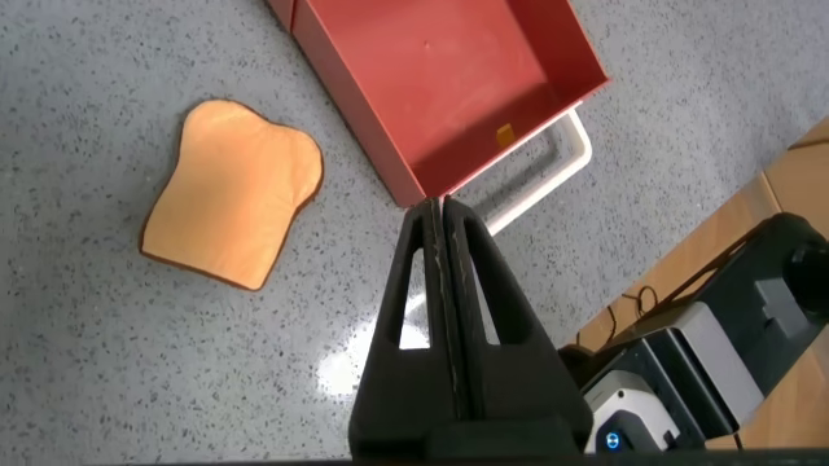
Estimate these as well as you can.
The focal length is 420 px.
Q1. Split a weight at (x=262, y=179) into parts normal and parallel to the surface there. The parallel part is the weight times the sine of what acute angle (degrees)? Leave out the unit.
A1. 1

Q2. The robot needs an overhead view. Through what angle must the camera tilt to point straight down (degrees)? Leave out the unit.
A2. 20

